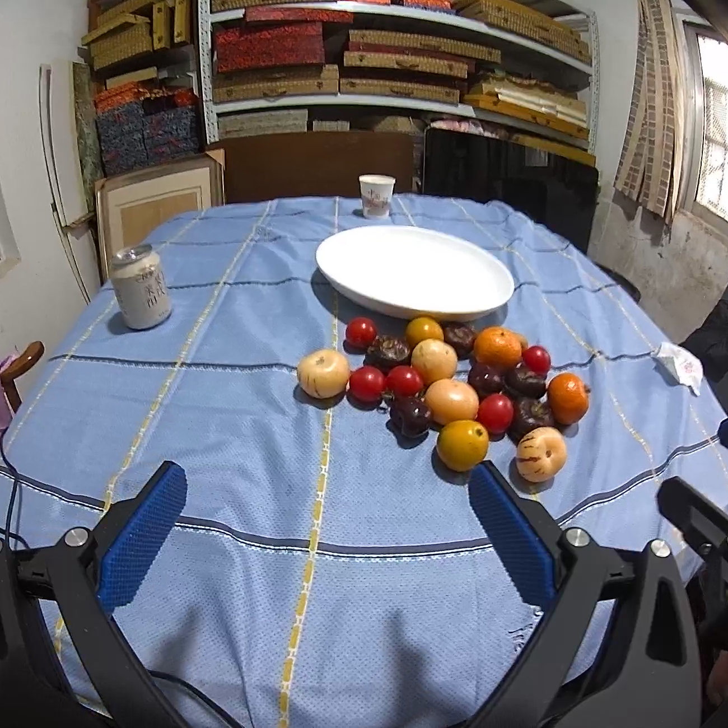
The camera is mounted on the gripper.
Depth comparison of the pale yellow round fruit at pixel x=323, y=372 and the white oval plate at pixel x=401, y=271: the farther is the white oval plate.
For the can at pixel x=136, y=274 versus the paper cup at pixel x=376, y=188, the deeper object is the paper cup.
The pale yellow round fruit at pixel x=323, y=372 measures 0.04 meters across.
The estimated distance from the can at pixel x=136, y=274 to the pale yellow round fruit at pixel x=323, y=372 is 0.24 meters.
